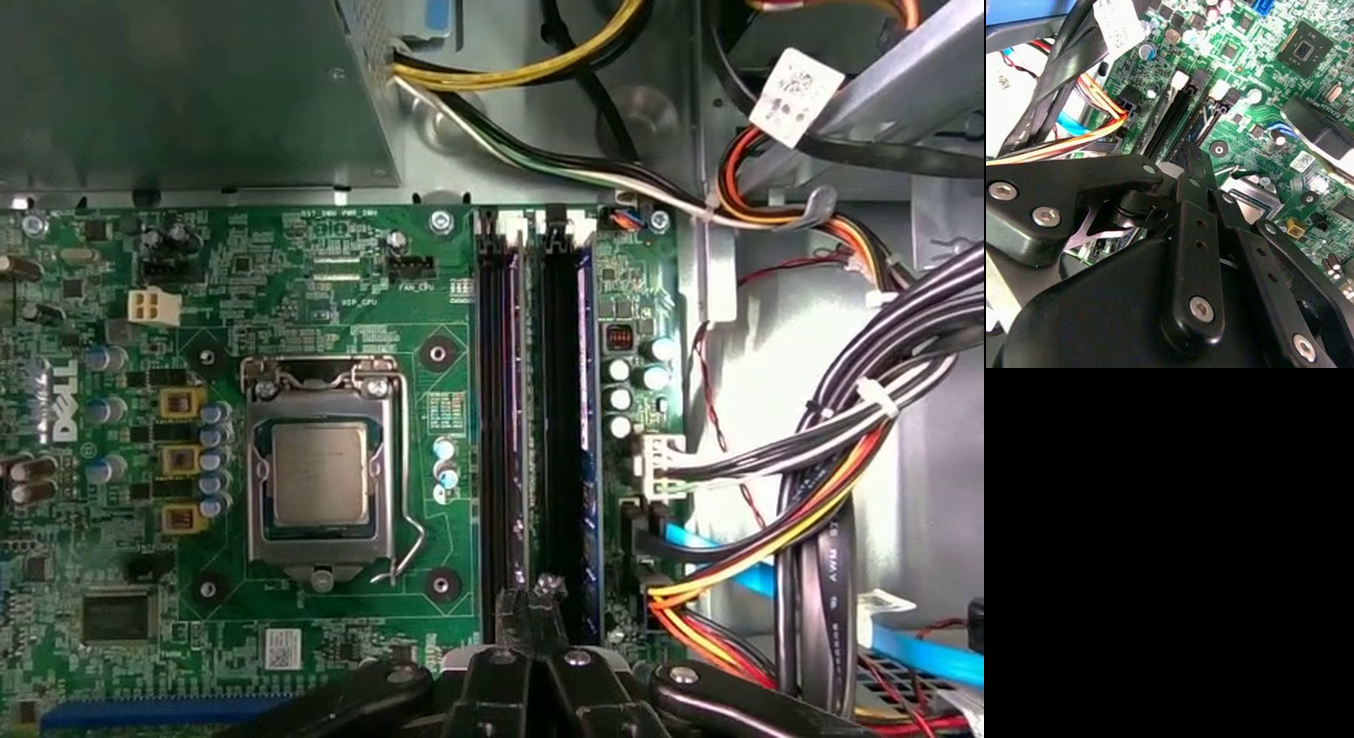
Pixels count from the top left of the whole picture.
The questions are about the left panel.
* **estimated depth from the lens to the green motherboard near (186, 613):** 19.6 centimeters
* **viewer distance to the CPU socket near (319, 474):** 19.3 centimeters
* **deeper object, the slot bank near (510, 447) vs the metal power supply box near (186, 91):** the slot bank
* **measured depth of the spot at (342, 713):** 8.4 centimeters
